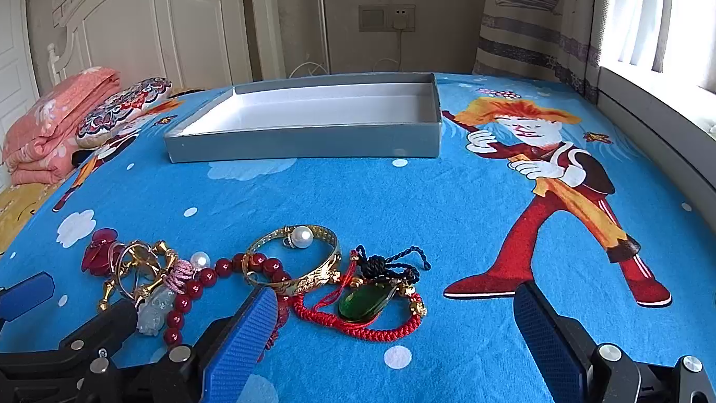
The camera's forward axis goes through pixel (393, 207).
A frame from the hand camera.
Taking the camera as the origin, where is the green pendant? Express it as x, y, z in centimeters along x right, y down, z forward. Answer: (-1.7, 5.2, 15.8)
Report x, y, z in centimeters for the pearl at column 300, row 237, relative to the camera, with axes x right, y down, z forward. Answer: (-6.0, 2.2, 19.3)
